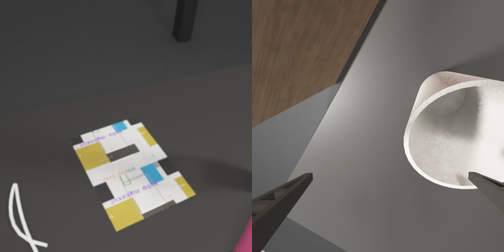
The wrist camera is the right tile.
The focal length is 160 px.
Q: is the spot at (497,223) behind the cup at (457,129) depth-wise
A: Yes
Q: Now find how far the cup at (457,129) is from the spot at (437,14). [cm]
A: That's roughly 11.5 centimetres.
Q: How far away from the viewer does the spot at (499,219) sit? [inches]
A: About 10.2 inches.
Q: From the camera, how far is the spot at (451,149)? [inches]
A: About 5.6 inches.
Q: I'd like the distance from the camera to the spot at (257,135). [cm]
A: Its depth is about 147.8 centimetres.
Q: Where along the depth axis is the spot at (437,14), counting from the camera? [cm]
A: Maybe 15.1 centimetres.
